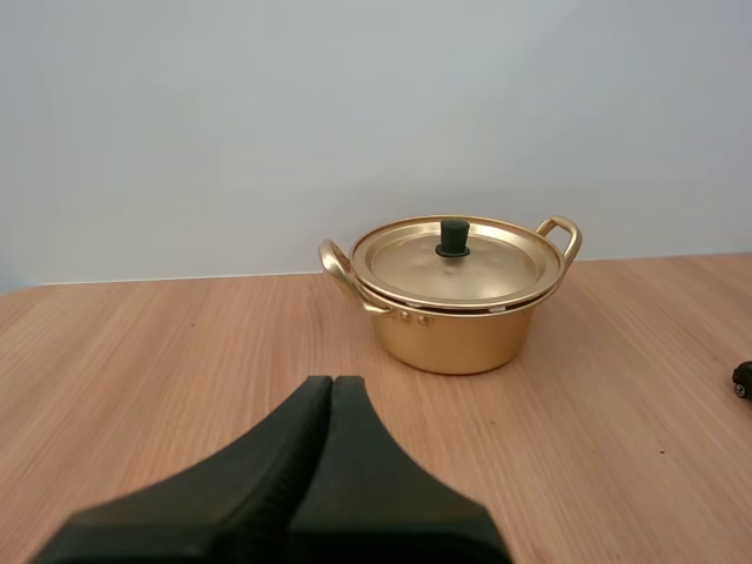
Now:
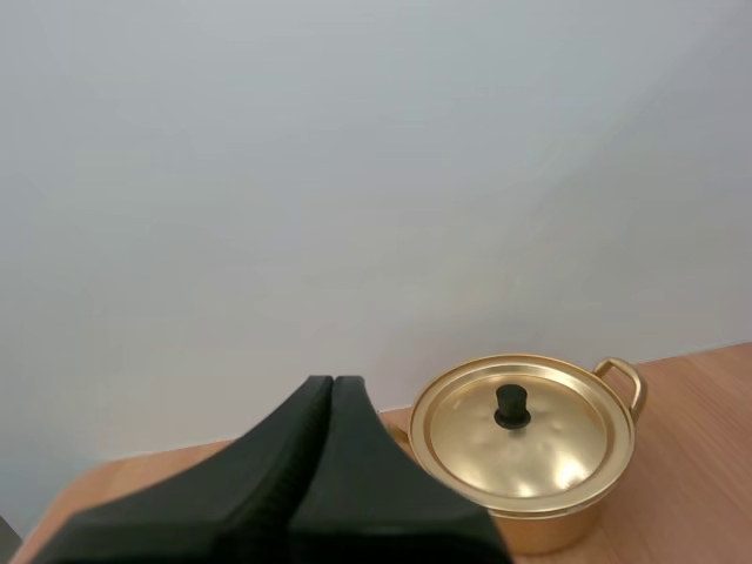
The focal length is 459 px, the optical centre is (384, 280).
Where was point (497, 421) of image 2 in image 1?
[438, 252]
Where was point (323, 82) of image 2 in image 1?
out of view
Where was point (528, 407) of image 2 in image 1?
[468, 245]
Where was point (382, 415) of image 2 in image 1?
[327, 275]
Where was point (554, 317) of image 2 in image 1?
[506, 197]
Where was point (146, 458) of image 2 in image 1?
[78, 288]
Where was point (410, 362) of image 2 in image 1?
[362, 222]
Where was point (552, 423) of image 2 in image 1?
[489, 258]
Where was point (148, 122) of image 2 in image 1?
out of view
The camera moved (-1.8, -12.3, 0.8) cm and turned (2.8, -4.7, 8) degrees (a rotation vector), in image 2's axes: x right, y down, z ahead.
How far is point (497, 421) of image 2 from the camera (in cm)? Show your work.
In image 1: (438, 252)
Lens distortion: small
With the camera's turn undone = (438, 252) rotated by (-2.8, 4.7, -8) degrees = (473, 264)
Parallax in y = 264 - 421 = -157 px
Pixels from centre = 264 - 280 = -16 px
Depth = (focal length × move down - pixels from centre × move ahead) / parallax = (459 × (-12.3) - (-16) × 0.8) / (-157) = (-5645.7 - (-12.8)) / (-157) = -5632.9 / (-157) = 35.9 cm
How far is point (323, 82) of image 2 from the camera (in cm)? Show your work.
In image 1: out of view, so can't triangulate
Depth by eye ≈ 35.0 cm
